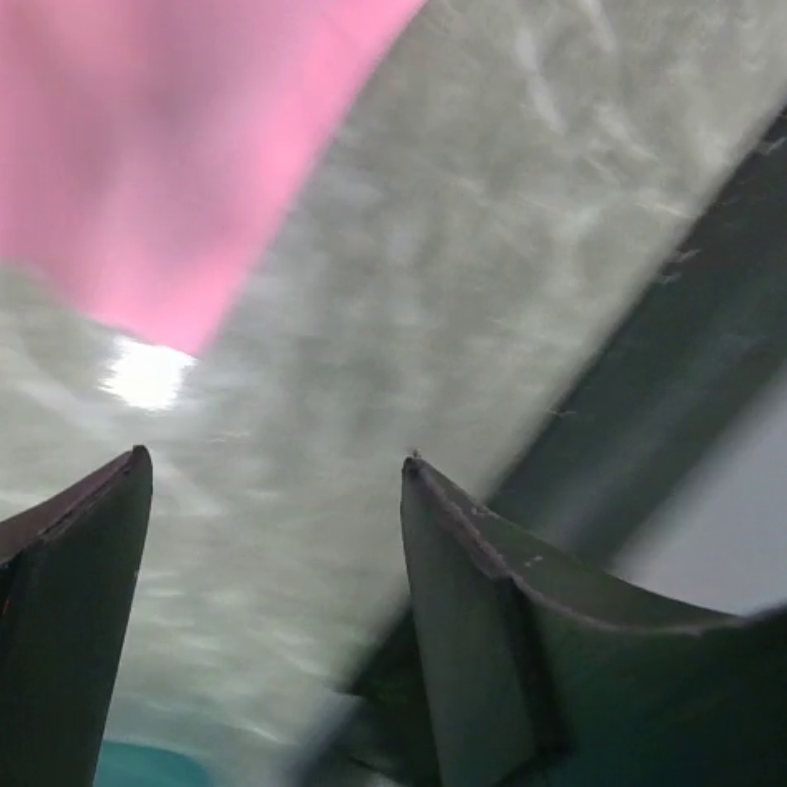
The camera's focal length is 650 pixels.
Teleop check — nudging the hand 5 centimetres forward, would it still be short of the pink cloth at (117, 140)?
Yes
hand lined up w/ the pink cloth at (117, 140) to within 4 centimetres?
No
